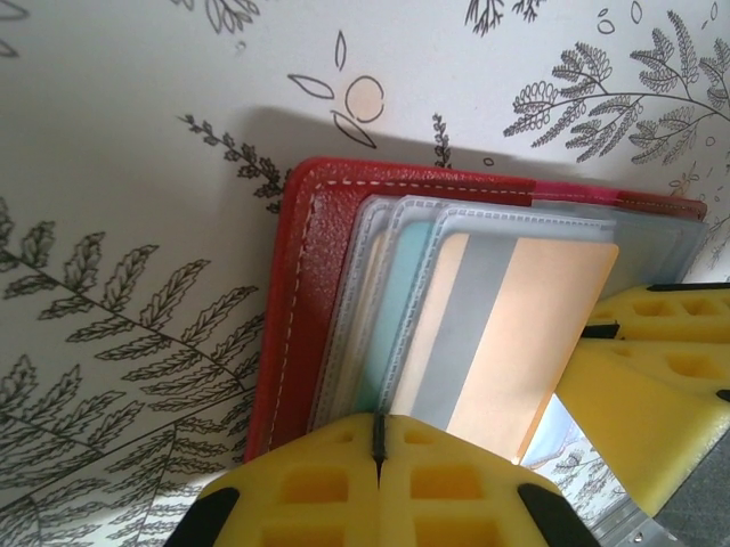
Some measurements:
To increase the distance from the tan-gold credit card seen at 514,329, which vertical direction in the image should the gripper take?
Options: down | up
=> down
Which way — right or left — should the gripper move to back off from the tan-gold credit card seen at 514,329?
Options: right | left
=> left
Going by the image alone, is the teal card seen at 399,295 on the right or the left of the tan-gold credit card seen at 514,329?
Options: right | left
=> left
If the gripper has to avoid the teal card seen at 399,295, which way should it move vertically in the image, up or down?
Options: up | down
=> down
